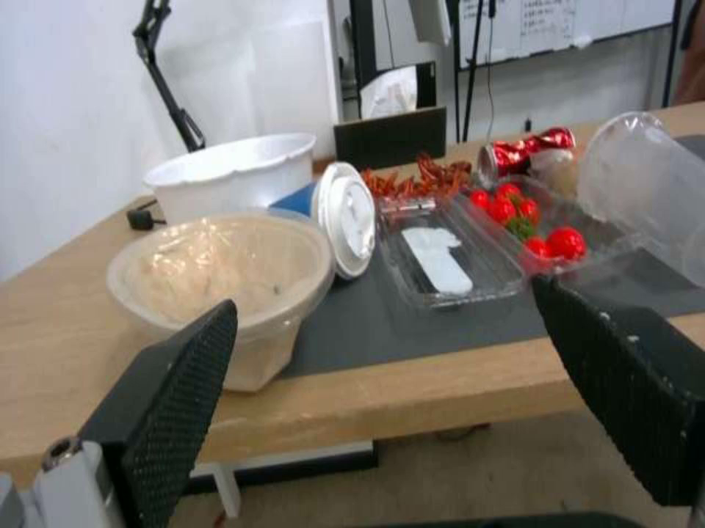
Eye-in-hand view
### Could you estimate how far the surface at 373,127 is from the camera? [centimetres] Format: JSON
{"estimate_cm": 67}

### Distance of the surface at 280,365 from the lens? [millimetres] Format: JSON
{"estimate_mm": 236}

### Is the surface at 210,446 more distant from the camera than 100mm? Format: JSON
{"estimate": true}

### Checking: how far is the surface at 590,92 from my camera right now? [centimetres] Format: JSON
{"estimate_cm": 274}

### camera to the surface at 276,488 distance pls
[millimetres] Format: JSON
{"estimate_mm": 1075}

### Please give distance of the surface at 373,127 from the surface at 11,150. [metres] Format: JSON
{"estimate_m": 0.78}

